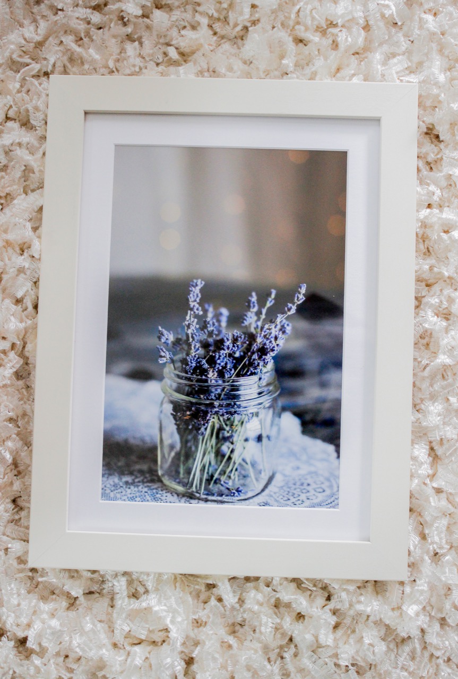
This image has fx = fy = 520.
(1) Please compute the straight-line distance between the framed photograph near (226, 327) and the white picture frame near (70, 337).
Solution: 0.070 m
(2) How wide should I open the fingers to get around the white picture frame?
Solution: 0.165 m
(3) Would you say the photo print is wider than 0.06 m? Write 1 for yes and 0 for no.
Solution: 1
(4) How long is the photo print at its longest point?
Solution: 0.158 m
(5) For the framed photograph, is its width over 0.13 m? Write 1 for yes and 0 for no.
Solution: 1
